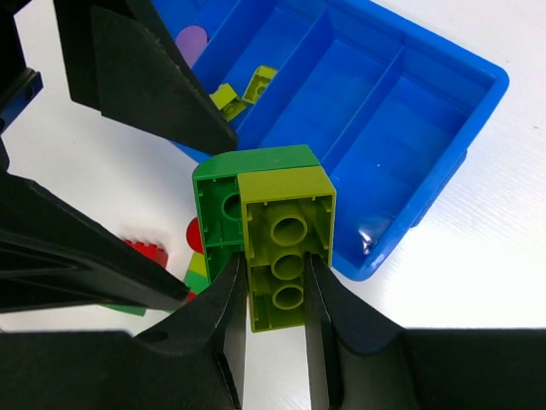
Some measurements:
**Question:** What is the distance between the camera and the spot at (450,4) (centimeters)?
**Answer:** 38.8 cm

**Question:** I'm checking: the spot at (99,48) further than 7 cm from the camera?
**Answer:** yes

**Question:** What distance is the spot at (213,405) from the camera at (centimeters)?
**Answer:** 6.5 cm

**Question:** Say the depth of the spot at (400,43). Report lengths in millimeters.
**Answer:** 334 mm

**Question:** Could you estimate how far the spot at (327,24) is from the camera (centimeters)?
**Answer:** 37.8 cm

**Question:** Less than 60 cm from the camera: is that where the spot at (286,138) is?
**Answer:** yes

